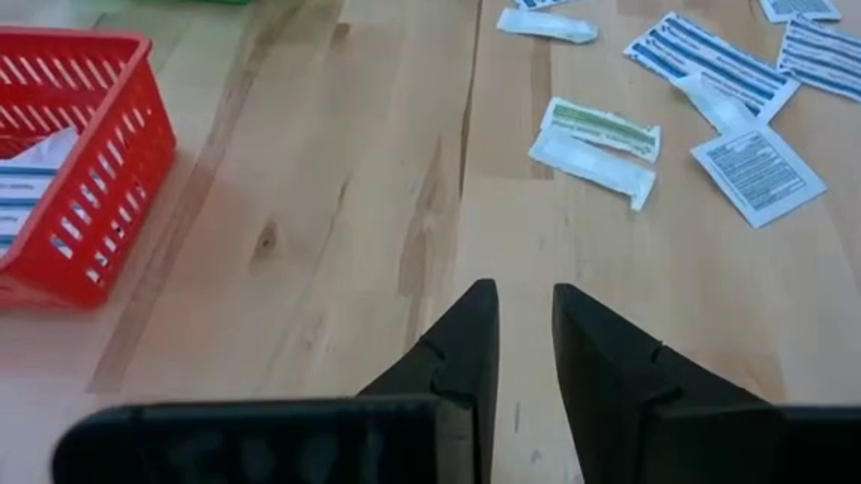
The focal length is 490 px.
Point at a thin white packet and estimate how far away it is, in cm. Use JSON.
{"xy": [526, 23], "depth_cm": 29.9}
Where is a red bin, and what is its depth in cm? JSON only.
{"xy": [78, 83], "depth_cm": 21.4}
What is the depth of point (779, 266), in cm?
21.1
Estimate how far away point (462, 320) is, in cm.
8.4
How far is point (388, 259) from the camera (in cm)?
20.9
